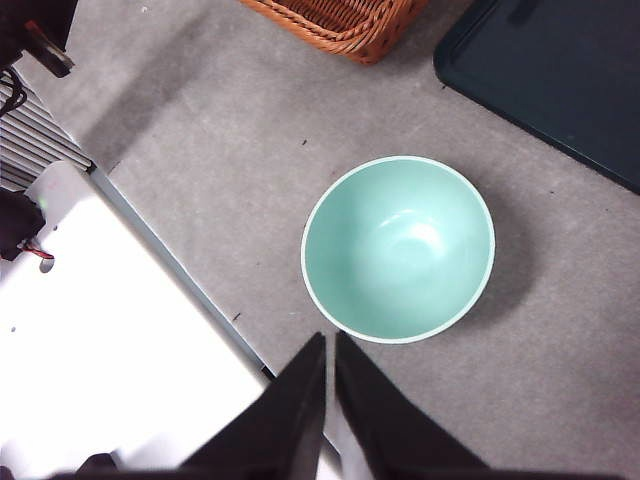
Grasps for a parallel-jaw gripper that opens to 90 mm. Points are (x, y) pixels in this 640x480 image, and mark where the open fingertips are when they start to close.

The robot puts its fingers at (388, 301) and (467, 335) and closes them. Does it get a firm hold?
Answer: No

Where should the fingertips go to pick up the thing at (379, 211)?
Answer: [[319, 320], [380, 273]]

